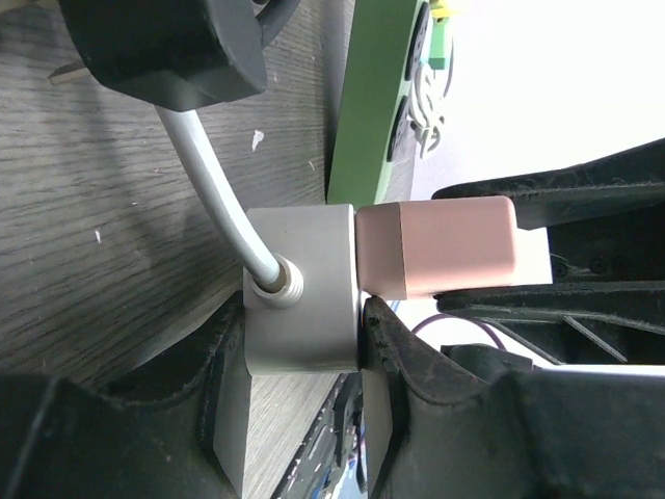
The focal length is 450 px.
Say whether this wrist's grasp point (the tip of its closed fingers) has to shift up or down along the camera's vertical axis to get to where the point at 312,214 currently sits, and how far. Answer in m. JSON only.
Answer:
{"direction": "up", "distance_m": 0.029}

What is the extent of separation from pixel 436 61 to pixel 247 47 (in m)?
0.43

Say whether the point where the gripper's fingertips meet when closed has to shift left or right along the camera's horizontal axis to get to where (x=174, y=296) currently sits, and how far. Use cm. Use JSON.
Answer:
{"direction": "left", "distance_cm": 3.7}

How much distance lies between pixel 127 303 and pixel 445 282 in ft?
0.28

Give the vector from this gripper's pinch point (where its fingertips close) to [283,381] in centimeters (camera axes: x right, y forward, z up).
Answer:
(-1.7, 8.6, -5.0)

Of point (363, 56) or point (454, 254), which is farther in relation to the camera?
point (363, 56)

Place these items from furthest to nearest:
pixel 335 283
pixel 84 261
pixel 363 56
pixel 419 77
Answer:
pixel 419 77
pixel 363 56
pixel 335 283
pixel 84 261

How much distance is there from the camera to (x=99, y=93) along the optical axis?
0.305 ft

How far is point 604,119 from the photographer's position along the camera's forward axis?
603 millimetres

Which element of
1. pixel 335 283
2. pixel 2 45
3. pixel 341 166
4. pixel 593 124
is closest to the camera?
pixel 2 45

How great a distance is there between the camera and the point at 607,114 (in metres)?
0.60

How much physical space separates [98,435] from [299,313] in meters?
0.08

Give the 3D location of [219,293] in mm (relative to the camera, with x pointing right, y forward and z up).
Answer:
(-40, 156, -16)

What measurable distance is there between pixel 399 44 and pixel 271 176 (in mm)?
87

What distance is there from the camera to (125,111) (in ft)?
0.33

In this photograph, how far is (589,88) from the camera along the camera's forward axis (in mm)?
598

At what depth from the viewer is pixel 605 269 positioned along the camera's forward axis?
0.18m

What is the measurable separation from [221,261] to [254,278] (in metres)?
0.05

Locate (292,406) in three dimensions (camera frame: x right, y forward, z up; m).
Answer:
(-0.023, 0.258, -0.091)

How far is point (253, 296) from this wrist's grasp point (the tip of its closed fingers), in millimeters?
32

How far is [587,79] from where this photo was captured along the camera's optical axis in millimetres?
596

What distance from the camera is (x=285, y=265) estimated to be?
0.378 feet

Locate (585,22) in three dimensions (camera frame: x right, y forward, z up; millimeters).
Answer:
(318, 578, 286)

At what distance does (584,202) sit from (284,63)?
0.12 m

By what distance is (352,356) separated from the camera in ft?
0.39

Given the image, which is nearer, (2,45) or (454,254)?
(2,45)
